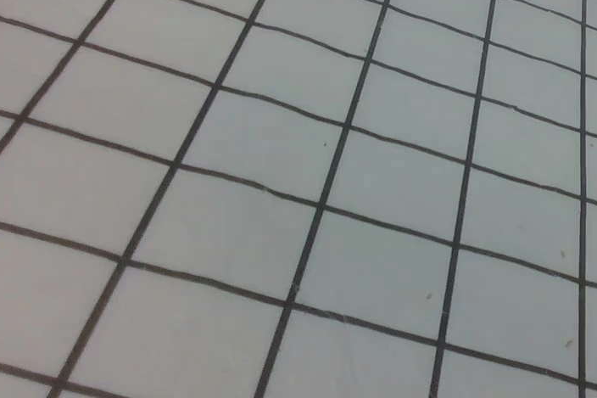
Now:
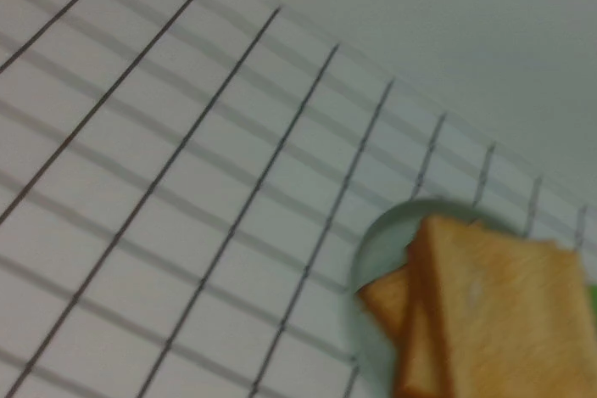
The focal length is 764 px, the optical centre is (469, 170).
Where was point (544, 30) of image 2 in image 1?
out of view
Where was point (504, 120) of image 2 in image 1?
out of view
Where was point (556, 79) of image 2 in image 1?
out of view
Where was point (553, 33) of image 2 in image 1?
out of view
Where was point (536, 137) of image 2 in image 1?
out of view
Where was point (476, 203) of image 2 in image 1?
out of view
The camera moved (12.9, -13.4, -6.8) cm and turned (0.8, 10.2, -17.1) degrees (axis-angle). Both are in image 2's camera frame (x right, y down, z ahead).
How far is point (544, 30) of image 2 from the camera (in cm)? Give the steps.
Same point in image 1: out of view, so can't triangulate
Estimated depth ≈ 55.0 cm
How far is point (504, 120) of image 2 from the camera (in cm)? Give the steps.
Same point in image 1: out of view, so can't triangulate
Estimated depth ≈ 61.4 cm
